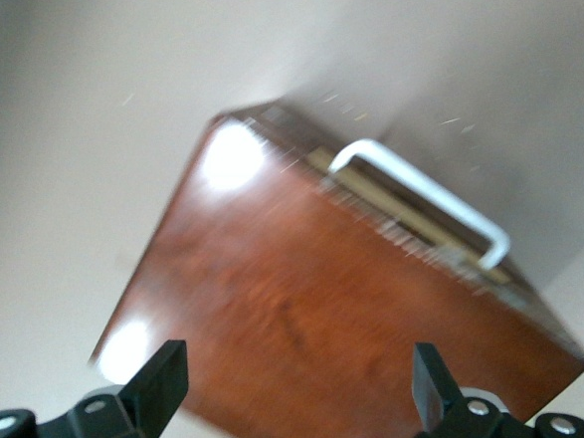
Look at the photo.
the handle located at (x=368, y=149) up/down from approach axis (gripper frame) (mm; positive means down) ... -100
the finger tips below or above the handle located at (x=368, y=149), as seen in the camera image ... below
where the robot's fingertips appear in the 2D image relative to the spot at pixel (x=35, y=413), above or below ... above
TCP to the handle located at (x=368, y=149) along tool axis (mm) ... 158
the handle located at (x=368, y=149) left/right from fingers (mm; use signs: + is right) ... 48
